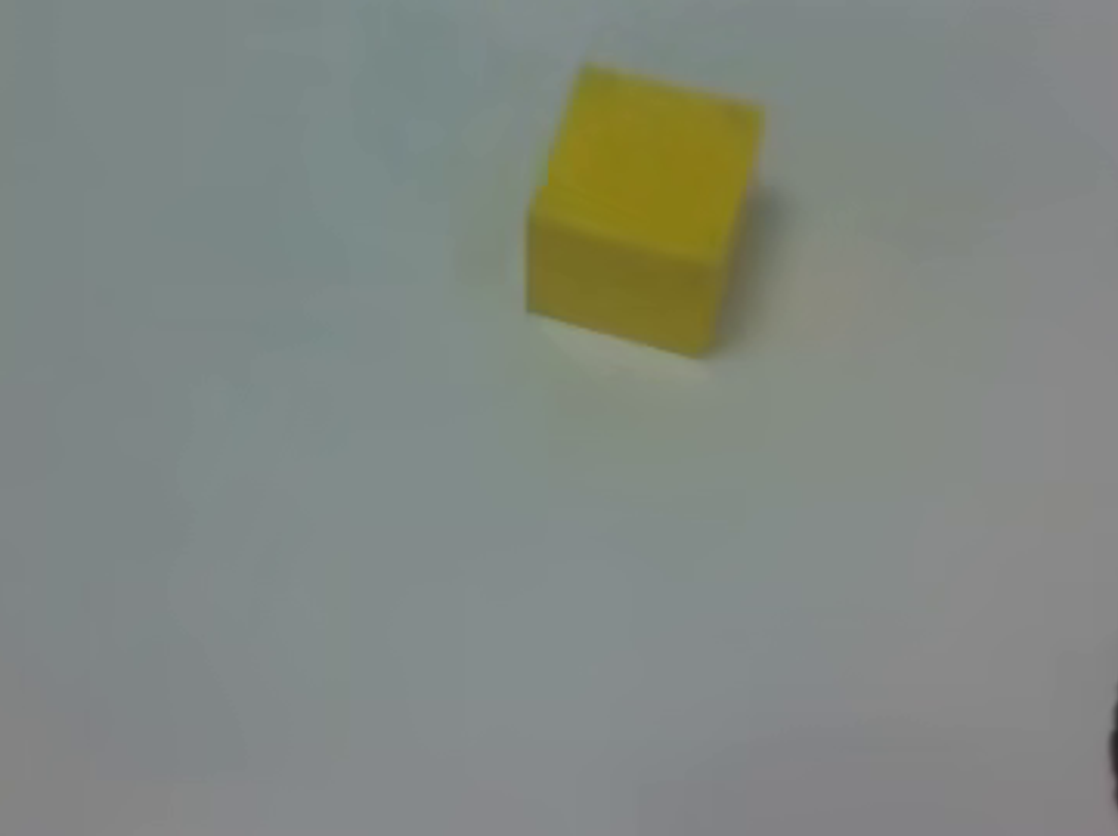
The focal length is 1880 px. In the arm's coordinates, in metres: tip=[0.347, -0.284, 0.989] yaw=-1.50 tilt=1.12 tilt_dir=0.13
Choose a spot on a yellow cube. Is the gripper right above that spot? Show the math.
Yellow cube: pixel (645, 205)
Going straight down, the gripper lands: below the image
Error right in the image ≈ 0.043 m
Error up in the image ≈ 0.177 m
Image right, in the arm's axes = (cos(yaw), sin(yaw)) = (cos(-1.50), sin(-1.50)) = (0.071, -0.997)
Image up, in the arm's axes = (-sin(yaw), cos(yaw)) = (0.997, 0.071)
Move = error right × image right + error up × image up = 0.043 × (0.071, -0.997) + 0.177 × (0.997, 0.071) = (0.180, -0.030) m
Goal = tip + move = (0.347, -0.284) + (0.180, -0.030) = (0.527, -0.314) m
Distance to move = √(0.180² + (-0.030)²) = 0.182 m
Lined up (within 0.02 m)? 0.182 ≥ 0.02, so no
